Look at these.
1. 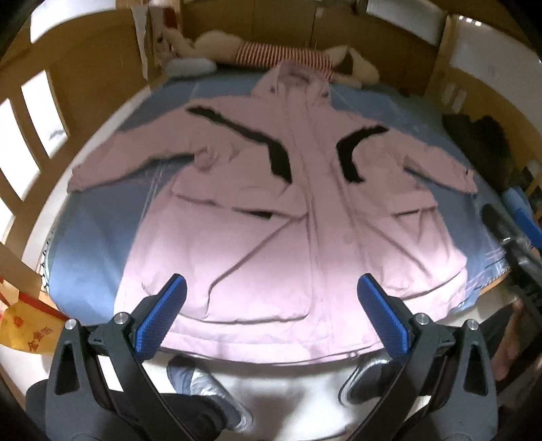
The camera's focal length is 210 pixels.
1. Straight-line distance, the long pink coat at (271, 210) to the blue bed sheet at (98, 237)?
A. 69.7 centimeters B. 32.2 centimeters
B
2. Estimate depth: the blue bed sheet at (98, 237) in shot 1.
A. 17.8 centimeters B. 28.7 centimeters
B
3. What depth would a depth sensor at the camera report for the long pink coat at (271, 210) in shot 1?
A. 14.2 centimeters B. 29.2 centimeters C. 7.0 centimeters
B
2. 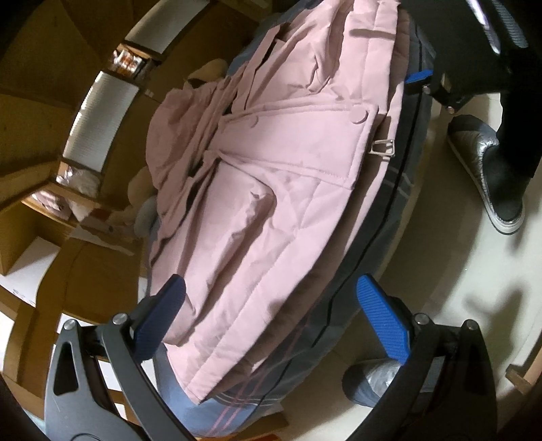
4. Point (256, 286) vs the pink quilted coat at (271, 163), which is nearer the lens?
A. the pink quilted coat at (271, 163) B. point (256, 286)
B
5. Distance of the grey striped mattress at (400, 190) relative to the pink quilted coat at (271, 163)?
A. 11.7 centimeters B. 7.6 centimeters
A
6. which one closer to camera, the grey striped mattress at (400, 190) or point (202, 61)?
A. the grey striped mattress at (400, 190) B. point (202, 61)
A
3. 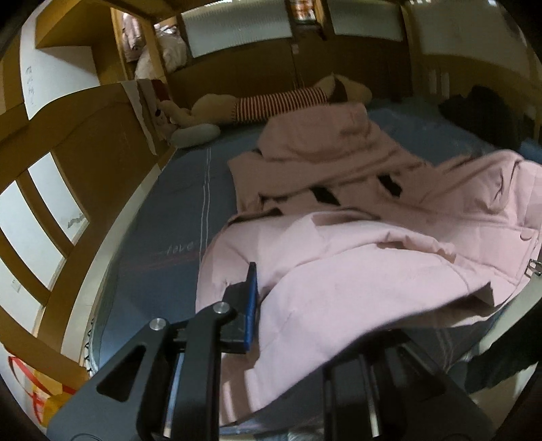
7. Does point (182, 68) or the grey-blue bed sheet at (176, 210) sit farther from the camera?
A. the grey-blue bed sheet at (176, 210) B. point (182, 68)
B
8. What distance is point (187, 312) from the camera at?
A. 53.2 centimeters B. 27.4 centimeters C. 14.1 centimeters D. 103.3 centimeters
B
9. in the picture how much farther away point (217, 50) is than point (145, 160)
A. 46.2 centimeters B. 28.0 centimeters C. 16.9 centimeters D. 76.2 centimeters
B
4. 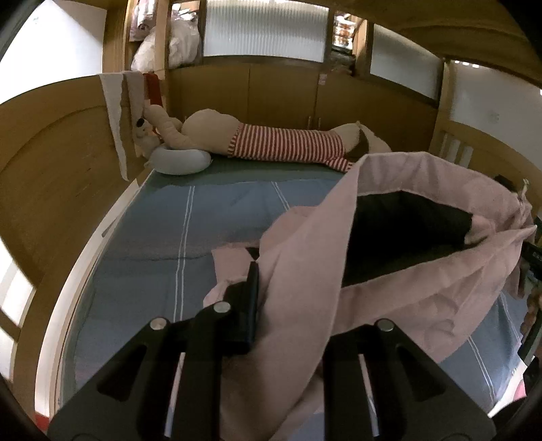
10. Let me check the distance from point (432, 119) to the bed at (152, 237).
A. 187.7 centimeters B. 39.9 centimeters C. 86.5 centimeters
A
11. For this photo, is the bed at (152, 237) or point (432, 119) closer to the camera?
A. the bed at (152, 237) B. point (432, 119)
A
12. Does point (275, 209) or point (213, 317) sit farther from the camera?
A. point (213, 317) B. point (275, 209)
B
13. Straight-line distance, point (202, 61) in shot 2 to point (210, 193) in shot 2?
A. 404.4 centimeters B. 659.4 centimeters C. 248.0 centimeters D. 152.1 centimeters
D
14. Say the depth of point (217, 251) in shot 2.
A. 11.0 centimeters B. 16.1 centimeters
B
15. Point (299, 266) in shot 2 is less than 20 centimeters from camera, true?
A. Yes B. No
A
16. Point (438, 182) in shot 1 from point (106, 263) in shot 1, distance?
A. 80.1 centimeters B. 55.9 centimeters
A
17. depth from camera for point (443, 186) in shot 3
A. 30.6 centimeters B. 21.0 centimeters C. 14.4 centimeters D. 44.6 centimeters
A
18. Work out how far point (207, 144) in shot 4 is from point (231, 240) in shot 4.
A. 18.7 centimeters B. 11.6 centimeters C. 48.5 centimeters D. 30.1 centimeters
C
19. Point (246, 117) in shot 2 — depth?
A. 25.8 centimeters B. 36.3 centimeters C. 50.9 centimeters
A
